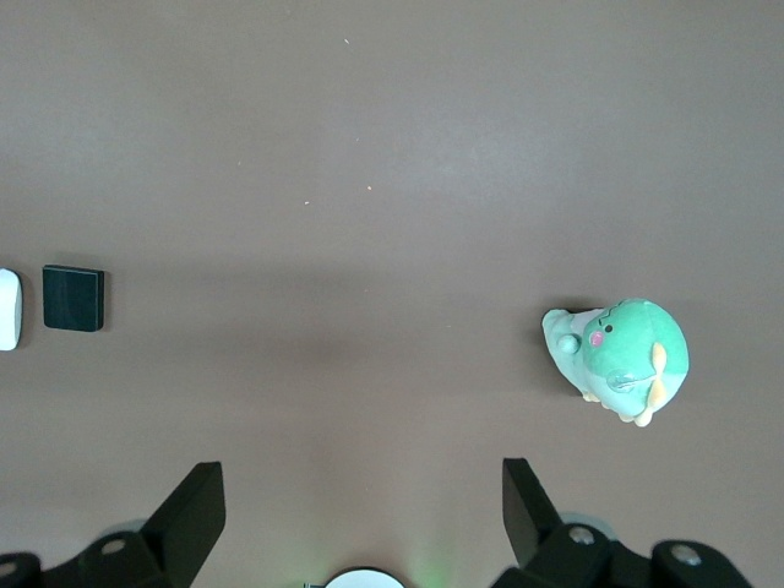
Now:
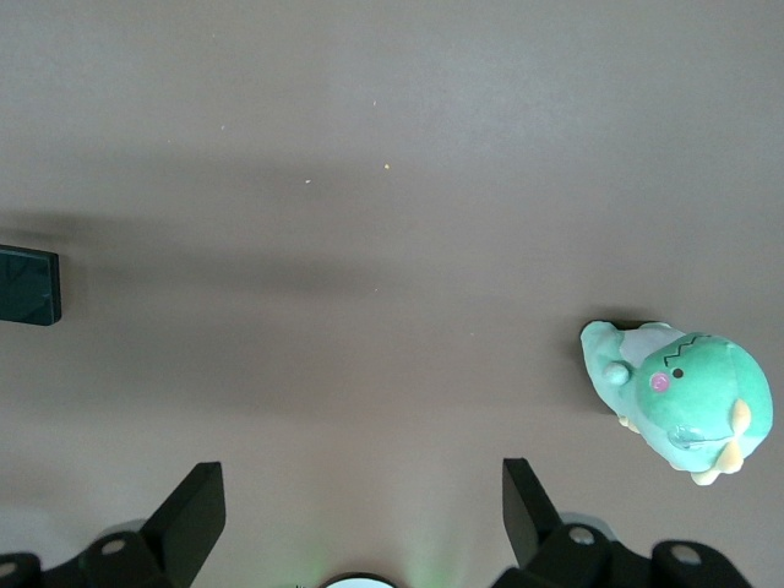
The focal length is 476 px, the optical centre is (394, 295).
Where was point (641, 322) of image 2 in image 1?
[590, 308]
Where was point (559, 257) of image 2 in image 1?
[516, 256]
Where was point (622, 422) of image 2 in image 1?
[584, 395]
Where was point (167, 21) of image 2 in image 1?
[199, 87]
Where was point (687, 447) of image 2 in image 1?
[622, 388]
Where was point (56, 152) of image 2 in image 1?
[109, 189]
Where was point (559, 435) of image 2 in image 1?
[534, 418]
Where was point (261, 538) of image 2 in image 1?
[270, 533]
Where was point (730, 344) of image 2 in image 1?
[646, 302]
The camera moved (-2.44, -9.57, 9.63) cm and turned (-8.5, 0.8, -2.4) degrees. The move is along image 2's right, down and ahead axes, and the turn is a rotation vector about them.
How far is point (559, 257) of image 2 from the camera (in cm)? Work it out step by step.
In image 1: (516, 256)
Lens distortion: small
With the camera's turn undone = (516, 256) rotated by (8.5, -0.8, 2.4) degrees = (515, 189)
Disparity in y = 189 − 257 = -68 px
Pixels from centre = 189 − 295 = -106 px
Depth = (focal length × move down − pixels from centre × move ahead) / disparity = (476 × (-9.57) − (-106) × 9.63) / (-68) = (-4555.32 − (-1020.78)) / (-68) = -3534.54 / (-68) = 52.0 cm
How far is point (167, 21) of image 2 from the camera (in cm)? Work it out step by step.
In image 1: (199, 87)
Lens distortion: small
With the camera's turn undone = (199, 87) rotated by (8.5, -0.8, 2.4) degrees = (186, -14)
Disparity in y = -14 − 21 = -35 px
Pixels from centre = -14 − 295 = -309 px
Depth = (focal length × move down − pixels from centre × move ahead) / disparity = (476 × (-9.57) − (-309) × 9.63) / (-35) = (-4555.32 − (-2975.67)) / (-35) = -1579.65 / (-35) = 45.1 cm
